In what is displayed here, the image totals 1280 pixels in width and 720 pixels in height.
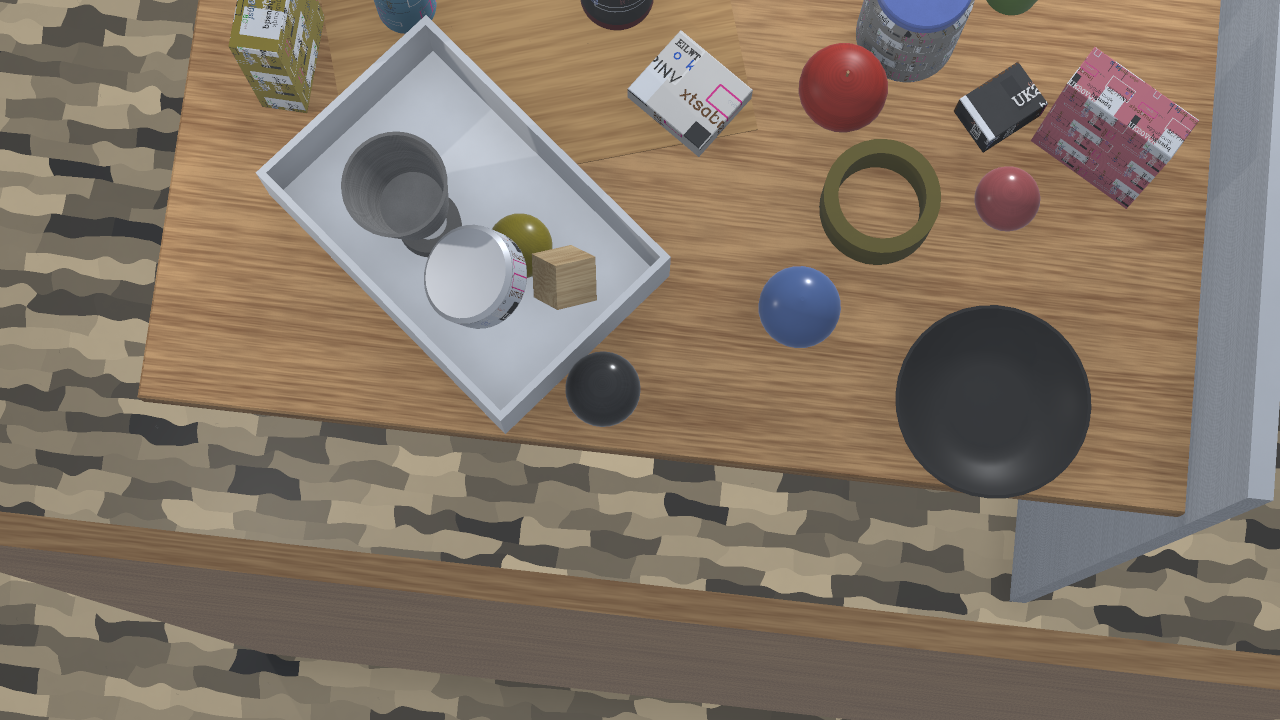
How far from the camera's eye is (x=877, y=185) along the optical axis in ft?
6.567

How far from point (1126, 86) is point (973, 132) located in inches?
7.35

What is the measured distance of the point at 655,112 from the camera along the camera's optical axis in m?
1.984

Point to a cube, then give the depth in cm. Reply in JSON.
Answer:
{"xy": [564, 277], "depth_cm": 190.9}

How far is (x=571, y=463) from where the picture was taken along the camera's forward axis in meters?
2.880

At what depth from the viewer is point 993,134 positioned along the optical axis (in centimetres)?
197.0

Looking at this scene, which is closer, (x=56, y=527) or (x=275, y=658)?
(x=56, y=527)

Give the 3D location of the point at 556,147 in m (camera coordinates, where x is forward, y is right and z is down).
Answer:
(1.927, -0.071, -0.181)

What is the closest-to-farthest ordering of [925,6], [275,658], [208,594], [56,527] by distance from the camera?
[56,527] → [208,594] → [925,6] → [275,658]

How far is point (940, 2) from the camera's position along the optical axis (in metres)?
1.880

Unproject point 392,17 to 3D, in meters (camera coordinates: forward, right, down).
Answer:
(1.978, -0.217, -0.300)

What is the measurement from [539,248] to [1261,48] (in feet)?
2.046

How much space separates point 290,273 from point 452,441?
919 mm

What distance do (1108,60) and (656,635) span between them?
26.04 inches

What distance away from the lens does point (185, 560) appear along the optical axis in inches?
53.03

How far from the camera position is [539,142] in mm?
1947

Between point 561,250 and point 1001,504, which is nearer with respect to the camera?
point 561,250

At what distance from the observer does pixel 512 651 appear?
198.9 cm
